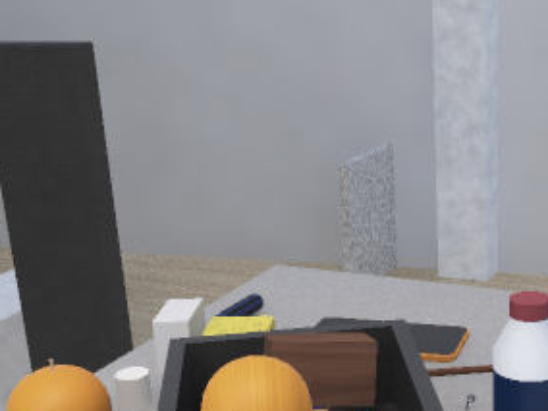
Input: Camera distance of the spot at (437, 330)?
Output: ~99.9 centimetres.
Input: Does the bottle at (529, 390) fall at a range of less than 100 centimetres from the camera?
Output: Yes.
Input: What is the distance between the camera and the spot at (298, 357)?
Output: ~76.6 centimetres.
Input: How much distance separates the camera from the block at (330, 365)?
Output: ~77.0 centimetres.
Input: For this image, is the spot at (201, 328) less than 190 centimetres away from the camera?
Output: Yes.
